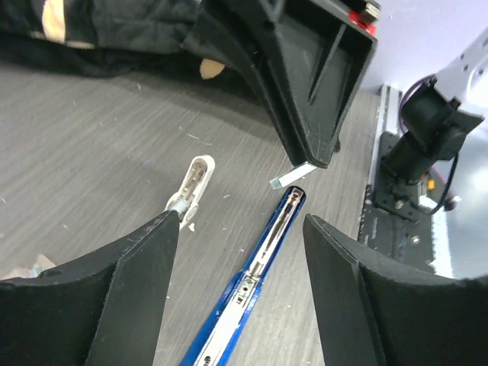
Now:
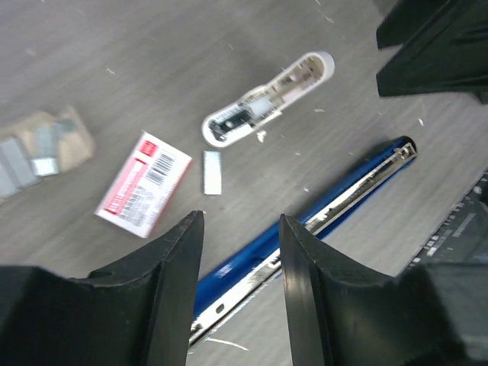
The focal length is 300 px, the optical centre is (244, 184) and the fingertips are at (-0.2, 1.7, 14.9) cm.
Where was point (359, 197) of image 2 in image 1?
[279, 235]
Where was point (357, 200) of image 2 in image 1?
[279, 237]
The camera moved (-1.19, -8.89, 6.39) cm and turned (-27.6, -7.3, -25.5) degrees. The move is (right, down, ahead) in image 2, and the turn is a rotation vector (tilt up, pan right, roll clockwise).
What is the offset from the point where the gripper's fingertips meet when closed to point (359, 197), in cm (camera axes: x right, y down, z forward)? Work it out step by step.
Same point in image 1: (279, 235)
Lens distortion: small
Without the rotation = (279, 235) rotated by (27.6, 7.3, 25.5) degrees = (326, 111)
Shift in y = 111 - 197 = -86 px
Pixels from centre = 111 - 184 = -73 px
Depth = (focal length * move down - pixels from centre * move ahead) / shift = (300 * (-8.89) - (-73) * 6.39) / (-86) = (-2667 - (-466.47)) / (-86) = -2200.53 / (-86) = 25.6 cm
Right of the camera = (x - centre x) * depth / focal length = (359 - 244) * 25.6 / 300 = 9.8 cm
Down from the camera = (y - centre y) * depth / focal length = (197 - 184) * 25.6 / 300 = 1.1 cm
From the fingertips = (right, down, depth) - fingertips = (9.8, 1.1, 25.6) - (-0.2, 1.7, 14.9) = (10.0, -0.6, 10.7) cm
Between the fingers? no
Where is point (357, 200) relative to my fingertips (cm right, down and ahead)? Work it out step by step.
Same point in image 1: (279, 237)
Lens distortion: small
Without the rotation = (279, 237) rotated by (27.6, 7.3, 25.5) degrees = (325, 113)
Shift in y = 113 - 200 = -87 px
Pixels from centre = 113 - 184 = -71 px
Depth = (focal length * move down - pixels from centre * move ahead) / shift = (300 * (-8.89) - (-71) * 6.39) / (-87) = (-2667 - (-453.69)) / (-87) = -2213.31 / (-87) = 25.4 cm
Right of the camera = (x - centre x) * depth / focal length = (357 - 244) * 25.4 / 300 = 9.6 cm
Down from the camera = (y - centre y) * depth / focal length = (200 - 184) * 25.4 / 300 = 1.4 cm
From the fingertips = (right, down, depth) - fingertips = (9.6, 1.4, 25.4) - (-0.2, 1.7, 14.9) = (9.8, -0.3, 10.5) cm
Between the fingers? no
